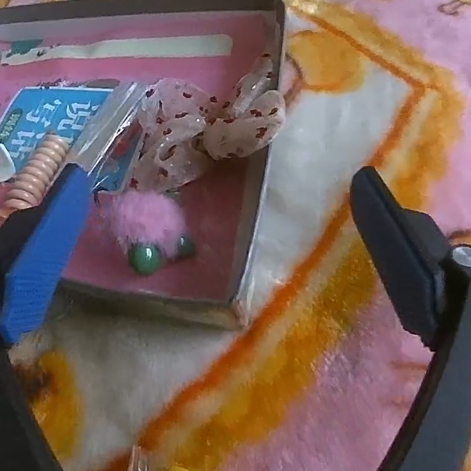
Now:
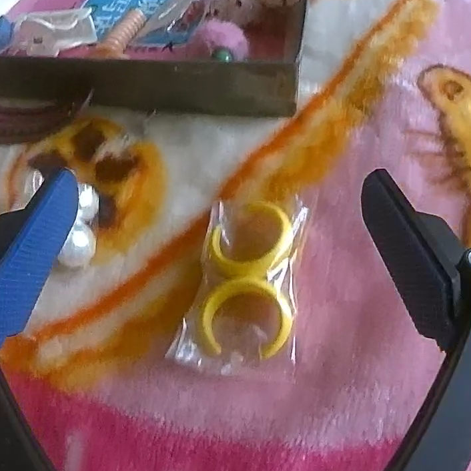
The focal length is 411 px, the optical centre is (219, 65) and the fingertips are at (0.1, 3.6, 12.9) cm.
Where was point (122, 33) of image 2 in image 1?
[33, 177]
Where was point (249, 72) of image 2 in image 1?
[170, 305]
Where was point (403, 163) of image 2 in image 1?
[378, 422]
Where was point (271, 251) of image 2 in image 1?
out of view
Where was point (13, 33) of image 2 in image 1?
out of view
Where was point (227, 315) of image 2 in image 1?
out of view
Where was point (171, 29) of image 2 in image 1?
[95, 169]
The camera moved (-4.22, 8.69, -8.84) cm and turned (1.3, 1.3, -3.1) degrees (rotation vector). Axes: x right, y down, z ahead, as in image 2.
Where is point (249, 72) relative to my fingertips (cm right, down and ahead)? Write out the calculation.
Match in image 1: (170, 305)
Lens distortion: too large to triangulate
Depth ≈ 21.8 cm
Right of the camera = (x - centre x) · depth / focal length = (249 - 219) · 21.8 / 411 = 1.6 cm
Down from the camera = (y - centre y) · depth / focal length = (72 - 65) · 21.8 / 411 = 0.4 cm
Offset = (right, down, depth) - fingertips = (1.6, 0.4, 21.8) - (0.1, 3.6, 12.9) = (1.5, -3.2, 8.9) cm
Between the fingers? no
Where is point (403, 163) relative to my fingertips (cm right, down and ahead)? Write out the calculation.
Match in image 1: (378, 422)
Lens distortion: too large to triangulate
Depth ≈ 18.7 cm
Right of the camera ≈ 9.2 cm
Down from the camera ≈ 4.9 cm
Offset = (right, down, depth) - fingertips = (9.2, 4.9, 18.7) - (0.1, 3.6, 12.9) = (9.1, 1.3, 5.8) cm
Between the fingers? no
